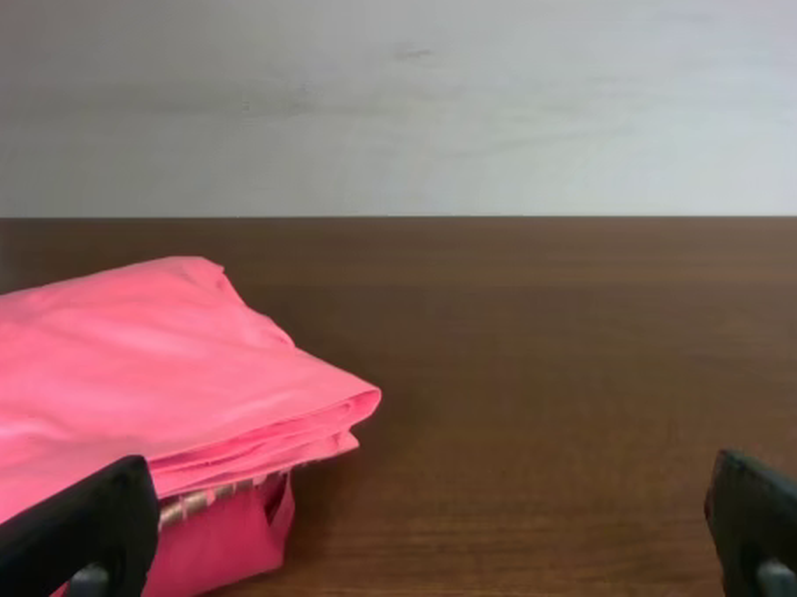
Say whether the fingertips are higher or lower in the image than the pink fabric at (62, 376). lower
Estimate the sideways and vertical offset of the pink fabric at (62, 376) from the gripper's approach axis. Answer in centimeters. left: 17.7 centimeters, down: 8.6 centimeters
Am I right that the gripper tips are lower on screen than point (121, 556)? no
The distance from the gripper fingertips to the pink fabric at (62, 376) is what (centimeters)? 24.7 centimeters
